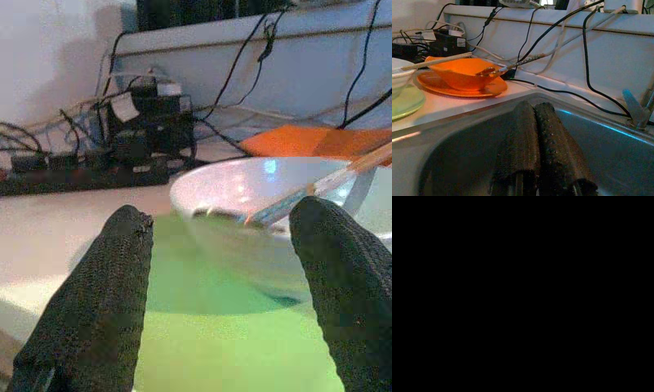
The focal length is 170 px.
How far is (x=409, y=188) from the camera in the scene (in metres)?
0.153

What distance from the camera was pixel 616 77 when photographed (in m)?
0.400

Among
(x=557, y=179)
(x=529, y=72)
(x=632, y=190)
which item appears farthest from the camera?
(x=529, y=72)

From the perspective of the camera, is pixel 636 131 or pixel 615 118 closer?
pixel 636 131

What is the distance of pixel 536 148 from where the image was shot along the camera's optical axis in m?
0.061

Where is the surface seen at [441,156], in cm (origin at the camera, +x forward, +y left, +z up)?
(22.0, 10.8, -8.1)

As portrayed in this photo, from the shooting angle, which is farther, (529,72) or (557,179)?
(529,72)

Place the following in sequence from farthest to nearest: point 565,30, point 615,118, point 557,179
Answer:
point 565,30, point 615,118, point 557,179

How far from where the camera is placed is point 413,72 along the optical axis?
0.869 ft

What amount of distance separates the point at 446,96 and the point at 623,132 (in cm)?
38.6

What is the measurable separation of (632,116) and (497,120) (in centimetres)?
28.1

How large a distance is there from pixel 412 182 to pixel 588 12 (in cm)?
46.3

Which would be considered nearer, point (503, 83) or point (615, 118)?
point (615, 118)

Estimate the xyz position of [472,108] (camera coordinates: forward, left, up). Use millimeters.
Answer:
(332, 102, -23)

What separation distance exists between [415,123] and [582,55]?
40.0cm

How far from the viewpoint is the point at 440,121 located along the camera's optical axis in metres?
0.263

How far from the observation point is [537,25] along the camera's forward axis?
49.8cm

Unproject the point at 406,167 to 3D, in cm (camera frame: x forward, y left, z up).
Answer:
(17.2, 12.2, -7.5)

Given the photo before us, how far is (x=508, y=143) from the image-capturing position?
0.210ft

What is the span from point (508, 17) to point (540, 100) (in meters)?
0.317

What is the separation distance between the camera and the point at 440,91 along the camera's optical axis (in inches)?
14.06

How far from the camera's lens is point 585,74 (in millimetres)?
445
